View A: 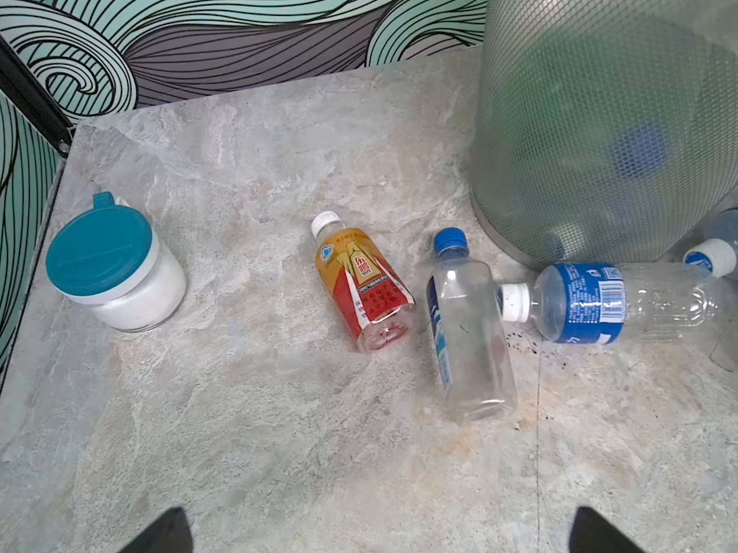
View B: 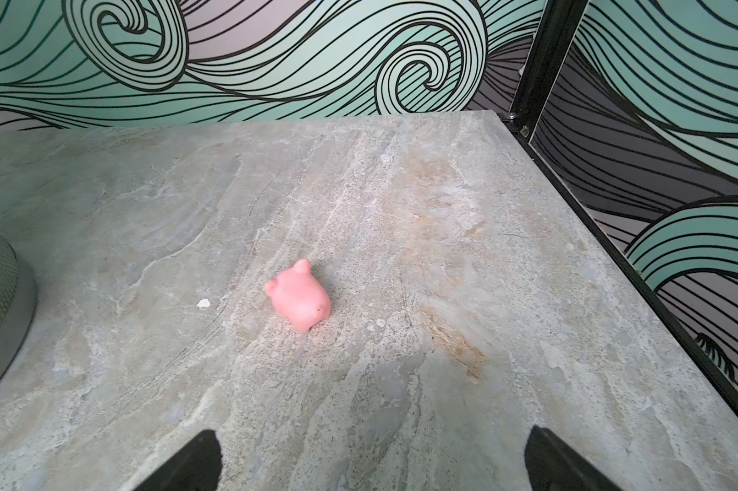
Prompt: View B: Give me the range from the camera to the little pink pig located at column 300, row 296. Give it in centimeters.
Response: 19.0 cm

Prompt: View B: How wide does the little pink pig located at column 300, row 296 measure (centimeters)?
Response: 3.2 cm

